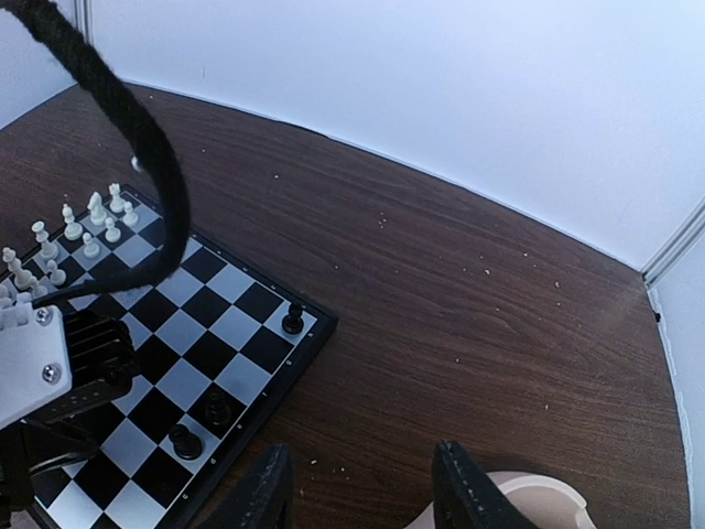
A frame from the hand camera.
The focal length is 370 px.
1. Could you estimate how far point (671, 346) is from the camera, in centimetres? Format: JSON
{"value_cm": 44.6}
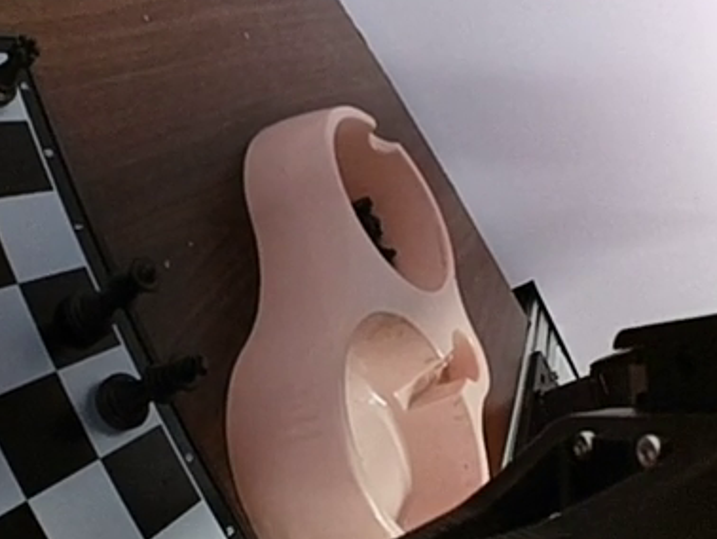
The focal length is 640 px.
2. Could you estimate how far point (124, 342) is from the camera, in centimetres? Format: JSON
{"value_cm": 22.0}
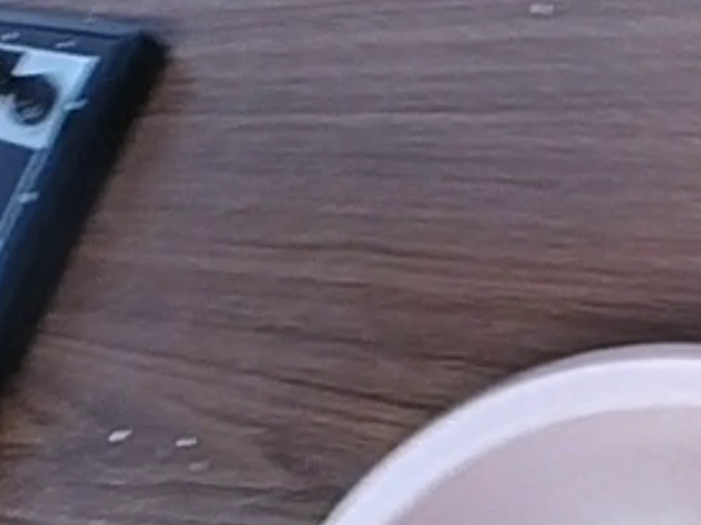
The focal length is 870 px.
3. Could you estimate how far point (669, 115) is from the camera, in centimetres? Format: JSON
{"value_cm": 20.0}
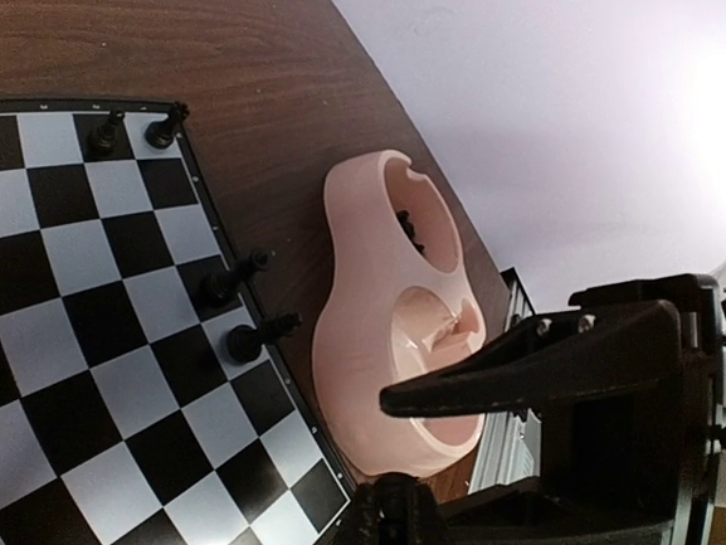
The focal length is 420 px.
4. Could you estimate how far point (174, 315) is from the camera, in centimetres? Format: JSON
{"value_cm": 18.7}
